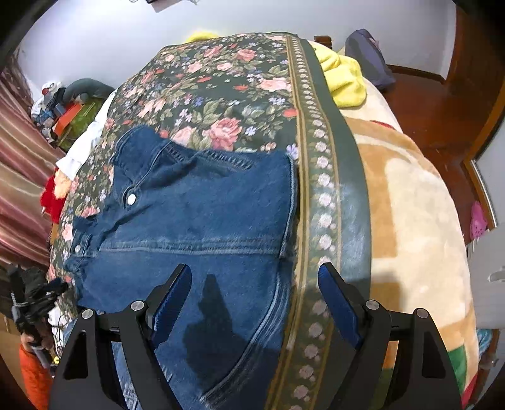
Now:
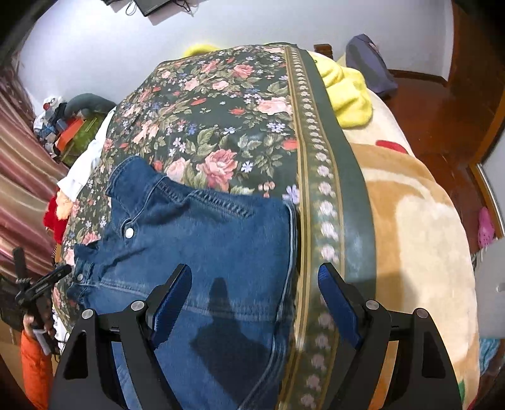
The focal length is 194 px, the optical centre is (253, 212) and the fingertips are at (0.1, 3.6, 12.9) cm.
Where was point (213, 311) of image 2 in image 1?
[219, 248]
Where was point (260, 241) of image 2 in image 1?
[265, 185]
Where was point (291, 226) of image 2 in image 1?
[292, 173]
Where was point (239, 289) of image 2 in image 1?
[244, 226]
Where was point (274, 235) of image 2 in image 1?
[277, 179]
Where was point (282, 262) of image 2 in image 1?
[284, 203]
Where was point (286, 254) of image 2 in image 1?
[287, 196]
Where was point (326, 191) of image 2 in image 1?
[322, 149]
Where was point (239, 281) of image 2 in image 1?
[243, 220]
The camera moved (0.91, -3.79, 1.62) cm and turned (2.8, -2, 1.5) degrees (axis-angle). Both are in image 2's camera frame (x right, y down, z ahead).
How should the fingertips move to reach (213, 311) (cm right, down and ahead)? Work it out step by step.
Same point in image 1: (219, 248)
Lens distortion: too large to triangulate
Depth by eye ≈ 13.6 cm
Right of the camera ≈ -3.2 cm
Down from the camera ≈ 7.7 cm
From the fingertips = (right, down, depth) - fingertips = (-3.2, 7.7, 13.6) - (0.1, 3.6, 12.9) = (-3.3, 4.1, 0.7) cm
Is that point where the fingertips would close? no
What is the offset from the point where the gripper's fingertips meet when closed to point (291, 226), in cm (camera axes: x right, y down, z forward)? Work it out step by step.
Same point in image 1: (292, 173)
Lens distortion: small
Corrected for the turn = (292, 173) rotated by (-2.8, 2, -1.5) degrees = (298, 181)
Shift in y = 181 - 226 = -45 px
Pixels from centre = 181 - 212 = -31 px
Depth = (focal length · move down - pixels from centre · move ahead) / shift = (194 · (-3.79) - (-31) · 1.62) / (-45) = (-735.26 - (-50.22)) / (-45) = -685.04 / (-45) = 15.2 cm
Right of the camera = (x - centre x) · depth / focal length = (291 - 253) · 15.2 / 194 = 3.0 cm
Down from the camera = (y - centre y) · depth / focal length = (226 - 212) · 15.2 / 194 = 1.1 cm
From the fingertips = (right, down, depth) - fingertips = (3.0, 1.1, 15.2) - (0.1, 3.6, 12.9) = (2.9, -2.5, 2.3) cm
Is that point where the fingertips would close? no
